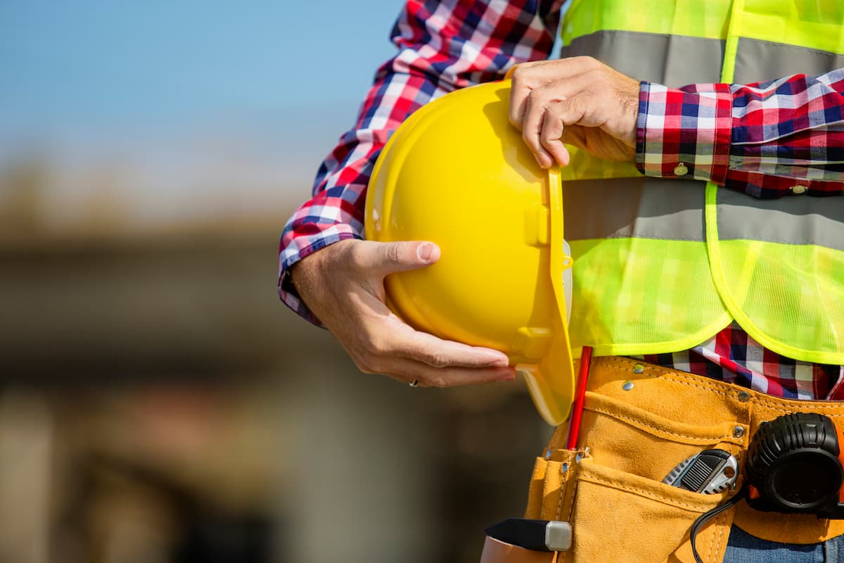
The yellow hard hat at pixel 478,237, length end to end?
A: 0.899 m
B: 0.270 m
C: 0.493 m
B

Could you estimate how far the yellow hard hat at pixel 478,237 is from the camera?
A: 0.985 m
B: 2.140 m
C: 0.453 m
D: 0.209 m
A

